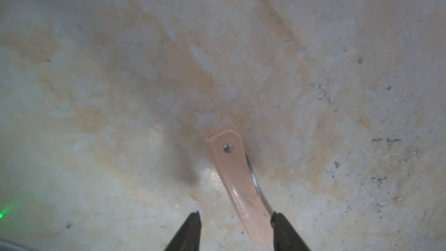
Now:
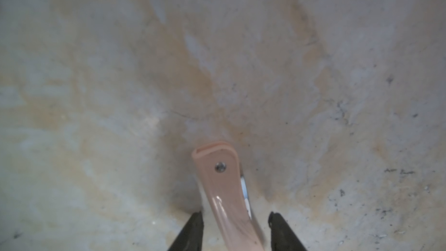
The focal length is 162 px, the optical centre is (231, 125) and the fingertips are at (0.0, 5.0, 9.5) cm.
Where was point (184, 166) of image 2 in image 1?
[198, 152]
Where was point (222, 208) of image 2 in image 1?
[234, 188]
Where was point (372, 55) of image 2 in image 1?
[340, 42]
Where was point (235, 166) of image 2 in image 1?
[240, 146]
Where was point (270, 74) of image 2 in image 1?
[259, 68]
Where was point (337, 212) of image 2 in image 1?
[336, 183]
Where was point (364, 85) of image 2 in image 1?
[339, 68]
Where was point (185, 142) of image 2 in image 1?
[197, 132]
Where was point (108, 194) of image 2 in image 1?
[139, 182]
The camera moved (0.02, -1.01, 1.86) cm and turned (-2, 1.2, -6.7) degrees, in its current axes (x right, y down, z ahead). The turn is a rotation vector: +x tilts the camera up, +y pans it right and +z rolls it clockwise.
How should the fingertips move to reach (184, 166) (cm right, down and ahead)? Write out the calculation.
Match in image 1: (198, 152)
Lens distortion: small
With the camera's turn undone = (198, 152) rotated by (2, -1.2, 6.7) degrees = (192, 142)
Shift in y = 142 − 166 = -24 px
Pixels from centre = 142 − 125 = 17 px
Depth = (focal length × move down − pixels from centre × move ahead) ÷ shift = (162 × (-1.01) − 17 × 1.86) ÷ (-24) = (-163.62 − 31.62) ÷ (-24) = -195.24 ÷ (-24) = 8.1 cm
Right of the camera = (x − centre x) × depth ÷ focal length = (184 − 231) × 8.1 ÷ 162 = -2.4 cm
Down from the camera = (y − centre y) × depth ÷ focal length = (166 − 125) × 8.1 ÷ 162 = 2.0 cm
From the fingertips = (right, down, depth) − fingertips = (-2.4, 2.0, 8.1) − (0.0, 5.0, 9.5) = (-2.4, -3.0, -1.4) cm
If I closed now, would that point be between the fingertips? no
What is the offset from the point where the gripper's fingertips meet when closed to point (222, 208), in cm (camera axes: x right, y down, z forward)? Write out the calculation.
Match in image 1: (234, 188)
Lens distortion: small
With the camera's turn undone = (234, 188) rotated by (2, -1.2, 6.7) degrees = (224, 181)
Shift in y = 181 − 208 = -27 px
Pixels from centre = 181 − 125 = 56 px
Depth = (focal length × move down − pixels from centre × move ahead) ÷ shift = (162 × (-1.01) − 56 × 1.86) ÷ (-27) = (-163.62 − 104.16) ÷ (-27) = -267.78 ÷ (-27) = 9.9 cm
Right of the camera ≈ -0.5 cm
Down from the camera ≈ 4.8 cm
From the fingertips = (right, down, depth) − fingertips = (-0.5, 4.8, 9.9) − (0.0, 5.0, 9.5) = (-0.5, -0.2, 0.4) cm
If I closed now, would that point be between the fingertips? yes
